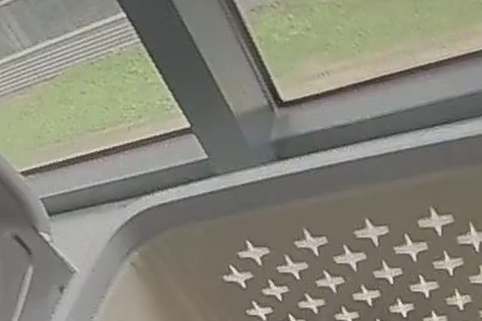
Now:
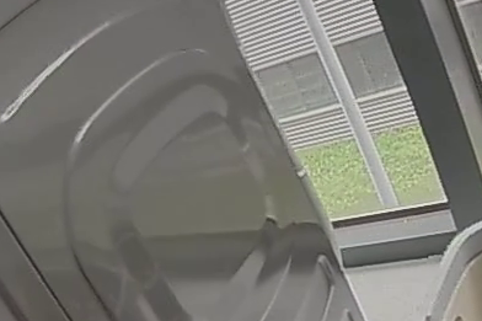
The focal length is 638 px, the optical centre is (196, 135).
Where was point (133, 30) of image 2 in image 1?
out of view
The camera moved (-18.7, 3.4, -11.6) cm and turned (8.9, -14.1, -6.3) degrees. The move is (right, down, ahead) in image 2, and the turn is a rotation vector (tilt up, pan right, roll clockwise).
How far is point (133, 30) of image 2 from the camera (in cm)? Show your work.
Match in image 1: out of view, so can't triangulate
Depth by eye ≈ 53.4 cm
